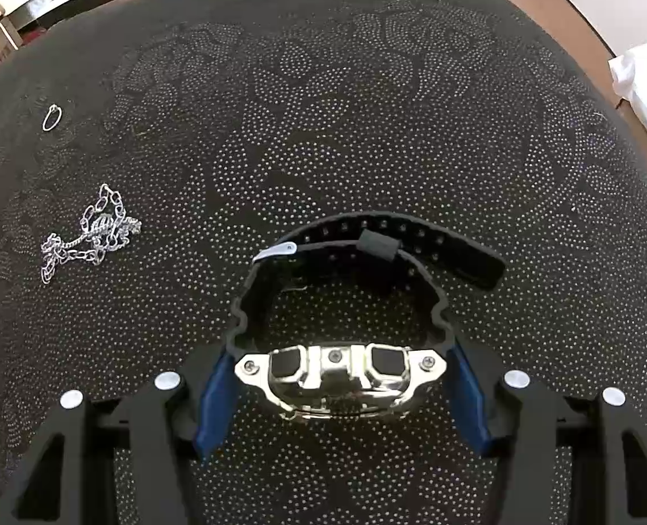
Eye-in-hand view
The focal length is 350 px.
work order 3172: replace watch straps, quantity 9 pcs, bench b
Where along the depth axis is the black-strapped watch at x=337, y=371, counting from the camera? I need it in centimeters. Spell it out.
eight centimetres
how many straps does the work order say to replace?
9 pcs
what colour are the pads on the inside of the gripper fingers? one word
blue
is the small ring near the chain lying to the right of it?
no, it's above and to the left
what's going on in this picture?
a robot gripper is positioned around a watch on a dark dotted surface, with a tangled chain and a small ring lying off to the left.
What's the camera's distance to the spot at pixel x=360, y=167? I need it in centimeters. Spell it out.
fourteen centimetres
